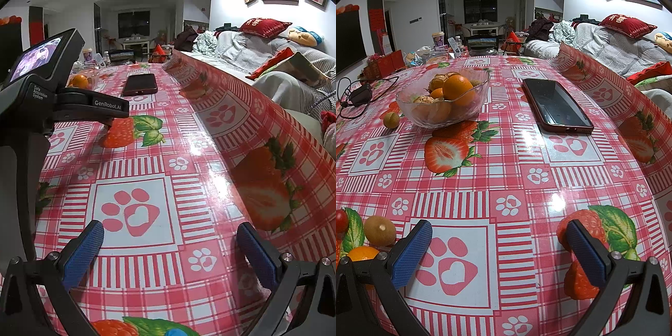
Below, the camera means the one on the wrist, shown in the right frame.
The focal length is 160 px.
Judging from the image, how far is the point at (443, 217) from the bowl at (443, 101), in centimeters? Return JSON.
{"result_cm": 11.0}
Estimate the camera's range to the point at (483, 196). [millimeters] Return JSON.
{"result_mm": 126}
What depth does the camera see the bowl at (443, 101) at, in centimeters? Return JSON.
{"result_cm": 14.1}
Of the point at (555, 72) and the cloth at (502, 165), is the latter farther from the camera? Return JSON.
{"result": false}
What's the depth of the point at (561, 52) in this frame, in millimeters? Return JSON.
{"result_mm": 384}
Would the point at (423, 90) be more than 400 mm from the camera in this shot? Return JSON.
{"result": false}
